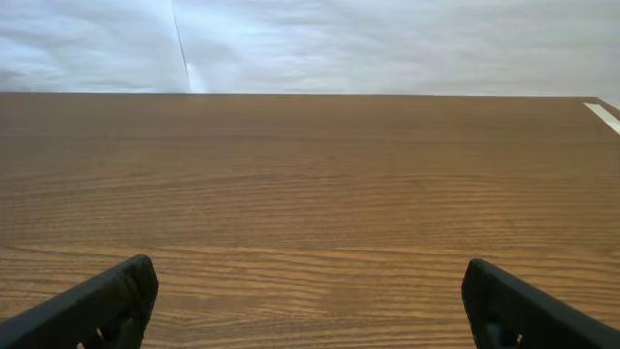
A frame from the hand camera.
| the pale wall located at x=387, y=44 distance from viewpoint (centimeters) | 55.8 |
| the spot at x=228, y=193 depth from viewpoint (centimeters) | 38.2 |
| the spot at x=242, y=19 vs the spot at x=324, y=233 depth delta (centimeters) | 20.9 |
| the spot at x=435, y=190 depth from viewpoint (centimeters) | 38.7 |
